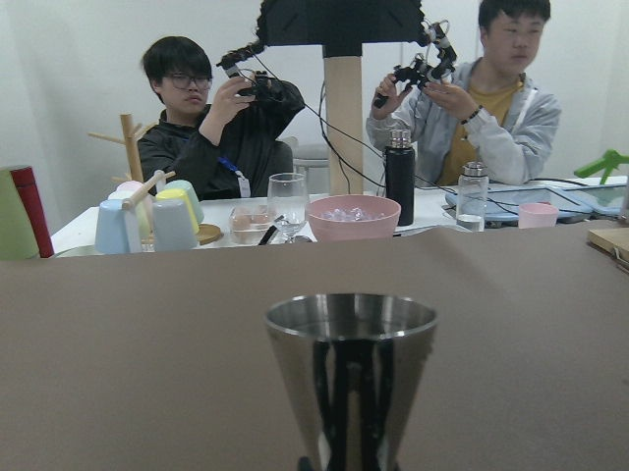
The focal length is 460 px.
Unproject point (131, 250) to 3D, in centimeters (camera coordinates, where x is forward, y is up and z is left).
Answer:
(77.4, -2.1, 31.1)

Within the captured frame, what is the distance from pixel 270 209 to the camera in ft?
2.62

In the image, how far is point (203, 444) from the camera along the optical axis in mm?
350

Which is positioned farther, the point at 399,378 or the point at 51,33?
the point at 51,33

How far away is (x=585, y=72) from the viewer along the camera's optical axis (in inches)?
103.04

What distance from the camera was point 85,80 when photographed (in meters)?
2.34

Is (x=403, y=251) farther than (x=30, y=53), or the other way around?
(x=30, y=53)

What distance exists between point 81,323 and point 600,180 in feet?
4.77

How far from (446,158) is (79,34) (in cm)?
190.2

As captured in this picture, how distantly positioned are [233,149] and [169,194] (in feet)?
2.21

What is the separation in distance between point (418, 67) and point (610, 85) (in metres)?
2.01

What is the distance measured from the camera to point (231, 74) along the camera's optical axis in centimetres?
129.5

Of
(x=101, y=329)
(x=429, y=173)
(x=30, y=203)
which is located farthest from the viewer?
(x=429, y=173)

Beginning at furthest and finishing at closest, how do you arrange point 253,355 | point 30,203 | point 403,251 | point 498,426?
point 30,203, point 403,251, point 253,355, point 498,426

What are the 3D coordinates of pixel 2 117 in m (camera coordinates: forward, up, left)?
(2.327, 0.620, 1.599)

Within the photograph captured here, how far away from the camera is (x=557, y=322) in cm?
49.5

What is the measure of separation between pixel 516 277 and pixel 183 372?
1.410ft

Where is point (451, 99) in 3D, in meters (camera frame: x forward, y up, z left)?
(1.309, 0.397, -0.391)

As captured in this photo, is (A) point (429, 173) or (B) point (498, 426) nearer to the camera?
(B) point (498, 426)

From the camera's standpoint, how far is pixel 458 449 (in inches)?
13.23

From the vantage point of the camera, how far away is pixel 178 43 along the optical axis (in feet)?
4.35

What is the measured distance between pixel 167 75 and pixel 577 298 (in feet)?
4.01

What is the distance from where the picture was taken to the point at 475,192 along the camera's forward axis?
3.127 ft
